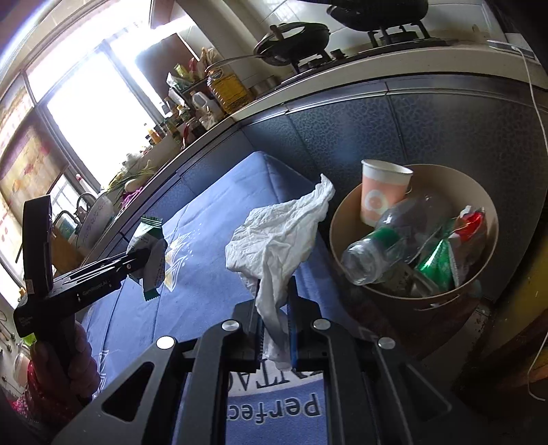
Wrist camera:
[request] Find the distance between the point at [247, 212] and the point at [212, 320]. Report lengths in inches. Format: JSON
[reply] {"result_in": 6.2}
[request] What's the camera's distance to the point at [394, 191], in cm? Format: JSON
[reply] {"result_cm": 23.0}
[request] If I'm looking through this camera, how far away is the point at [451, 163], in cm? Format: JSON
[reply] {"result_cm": 31.0}
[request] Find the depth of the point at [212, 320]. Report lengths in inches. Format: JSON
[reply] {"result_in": 8.7}
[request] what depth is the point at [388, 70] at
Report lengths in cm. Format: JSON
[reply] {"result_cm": 26.0}
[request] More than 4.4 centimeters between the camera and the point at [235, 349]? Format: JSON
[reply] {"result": true}
